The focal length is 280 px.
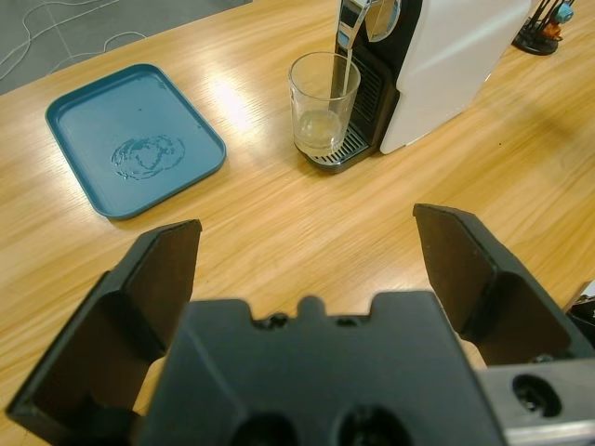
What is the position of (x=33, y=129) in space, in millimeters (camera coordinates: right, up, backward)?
(-372, 153, -369)

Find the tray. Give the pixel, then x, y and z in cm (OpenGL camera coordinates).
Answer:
(131, 139), at (-23.1, 13.5, -36.9)

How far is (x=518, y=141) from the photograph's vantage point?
0.402 m

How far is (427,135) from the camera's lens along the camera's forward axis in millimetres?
399

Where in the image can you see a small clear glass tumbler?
(324, 104)

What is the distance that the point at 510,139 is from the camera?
402mm

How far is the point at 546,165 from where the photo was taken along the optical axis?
0.386m

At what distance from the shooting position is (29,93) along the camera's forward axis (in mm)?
397

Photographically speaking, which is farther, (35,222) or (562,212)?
(562,212)

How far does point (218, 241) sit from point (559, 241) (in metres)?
0.416

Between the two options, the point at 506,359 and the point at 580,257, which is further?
the point at 580,257

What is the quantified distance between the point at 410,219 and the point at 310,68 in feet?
0.682

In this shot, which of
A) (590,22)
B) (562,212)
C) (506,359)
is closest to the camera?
(506,359)

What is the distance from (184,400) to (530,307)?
78 mm

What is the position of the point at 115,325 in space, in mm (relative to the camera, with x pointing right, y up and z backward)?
(-50, -22, -73)

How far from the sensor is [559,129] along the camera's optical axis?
41.7 cm

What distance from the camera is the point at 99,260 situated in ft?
0.989

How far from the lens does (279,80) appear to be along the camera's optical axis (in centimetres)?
43.1

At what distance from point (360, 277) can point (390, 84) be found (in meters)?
0.200
